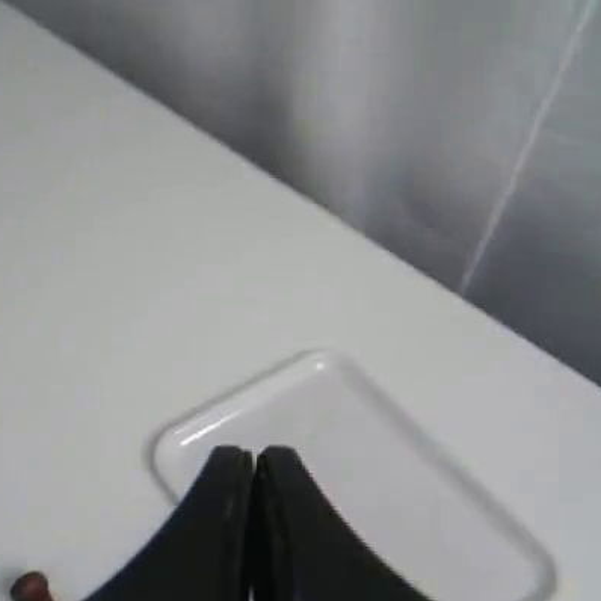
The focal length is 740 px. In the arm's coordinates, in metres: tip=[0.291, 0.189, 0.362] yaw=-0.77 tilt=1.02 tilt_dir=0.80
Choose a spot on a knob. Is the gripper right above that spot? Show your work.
Knob: at (30, 592)
Where the gripper would land: below the image
Error right in the image ≈ -0.125 m
Error up in the image ≈ 0.114 m
Image right, in the arm's axes = (cos(yaw), sin(yaw)) = (cos(-0.77), sin(-0.77)) = (0.718, -0.696)
Image up, in the arm's axes = (-sin(yaw), cos(yaw)) = (0.696, 0.718)
Move = error right × image right + error up × image up = -0.125 × (0.718, -0.696) + 0.114 × (0.696, 0.718) = (-0.010, 0.169) m
Target = tip + move = (0.291, 0.189) + (-0.010, 0.169) = (0.281, 0.358) m
Length of the move = √((-0.010)² + 0.169²) = 0.169 m
Lined up (within 0.02 m)? 0.169 ≥ 0.02, so no
